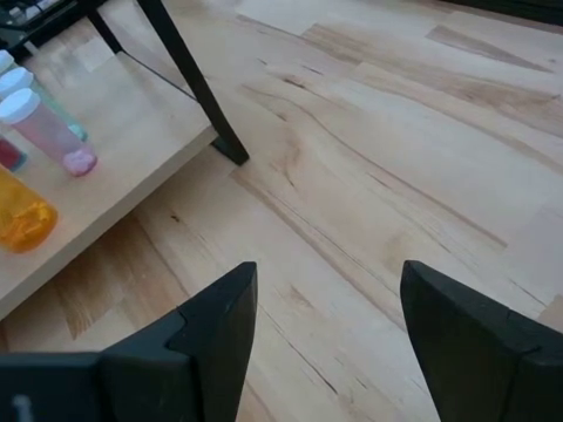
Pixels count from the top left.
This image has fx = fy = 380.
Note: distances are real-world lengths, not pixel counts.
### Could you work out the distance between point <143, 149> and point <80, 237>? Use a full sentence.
distance from point <143, 149> to point <80, 237> is roughly 75 mm

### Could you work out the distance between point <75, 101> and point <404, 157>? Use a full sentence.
distance from point <75, 101> to point <404, 157> is roughly 301 mm

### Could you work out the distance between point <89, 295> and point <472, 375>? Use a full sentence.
distance from point <89, 295> to point <472, 375> is roughly 267 mm

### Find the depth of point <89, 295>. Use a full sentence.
Along the camera's viewing axis, point <89, 295> is 273 mm out.

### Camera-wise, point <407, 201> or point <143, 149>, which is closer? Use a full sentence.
Out of point <407, 201> and point <143, 149>, closest to the camera is point <407, 201>.

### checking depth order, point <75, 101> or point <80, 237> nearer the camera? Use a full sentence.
Between point <75, 101> and point <80, 237>, the one more in the foreground is point <80, 237>.

